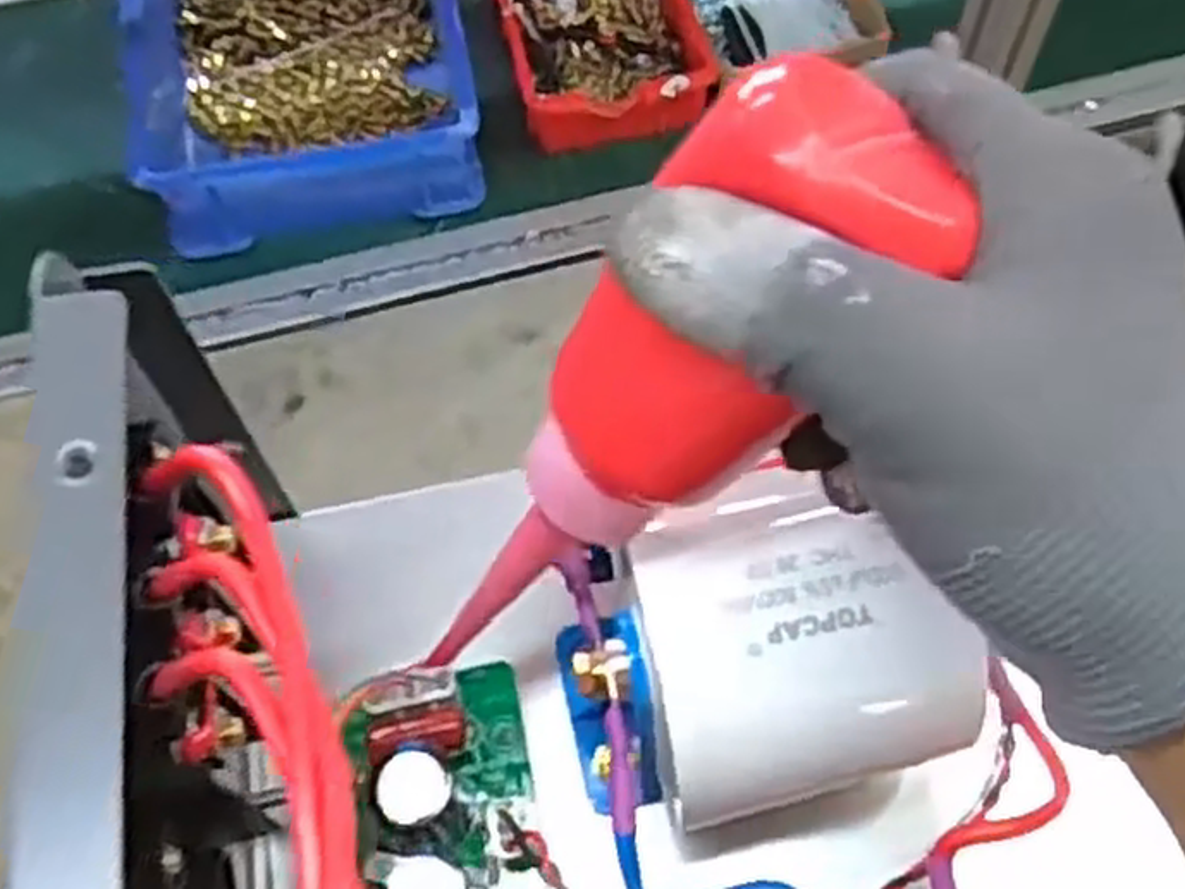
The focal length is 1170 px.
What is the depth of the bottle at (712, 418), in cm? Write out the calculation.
Endpoints: (421, 669), (963, 175)
Physical span: about 14.4 cm
Span in pixels = sqrt((963 - 421)^2 + (669 - 175)^2) = 733 px
Distance from the camera = focal length * physical span / span in pixels = 1170 * 14.4 / 733 = 23.0 cm
